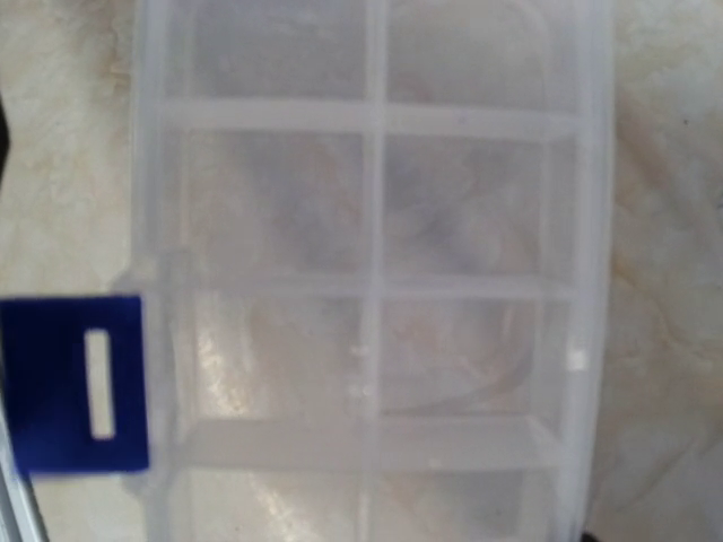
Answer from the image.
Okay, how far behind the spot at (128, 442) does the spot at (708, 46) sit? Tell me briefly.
Around 5.4 inches, I think.
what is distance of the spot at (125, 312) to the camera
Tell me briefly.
Approximately 2.8 inches.
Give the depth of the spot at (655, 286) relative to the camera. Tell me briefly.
Depth: 7.3 inches.
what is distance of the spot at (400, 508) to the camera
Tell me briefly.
About 7.3 inches.
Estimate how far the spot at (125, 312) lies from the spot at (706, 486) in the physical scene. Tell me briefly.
Somewhere around 7.1 inches.
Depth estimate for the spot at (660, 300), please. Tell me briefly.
Around 7.2 inches.
